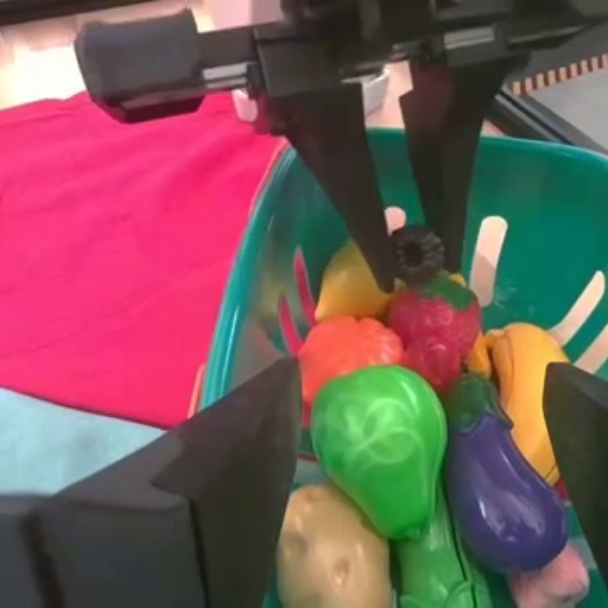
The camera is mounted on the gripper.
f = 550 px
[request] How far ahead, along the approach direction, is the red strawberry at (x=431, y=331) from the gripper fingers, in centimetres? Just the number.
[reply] 12.9
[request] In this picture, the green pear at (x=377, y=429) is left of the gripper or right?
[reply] left
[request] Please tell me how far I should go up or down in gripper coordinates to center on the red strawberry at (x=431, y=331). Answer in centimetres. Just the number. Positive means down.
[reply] +4.3
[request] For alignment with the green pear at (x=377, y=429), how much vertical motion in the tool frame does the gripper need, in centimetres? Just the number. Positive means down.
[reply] +5.0
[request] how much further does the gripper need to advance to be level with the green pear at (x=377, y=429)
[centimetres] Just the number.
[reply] 6.3
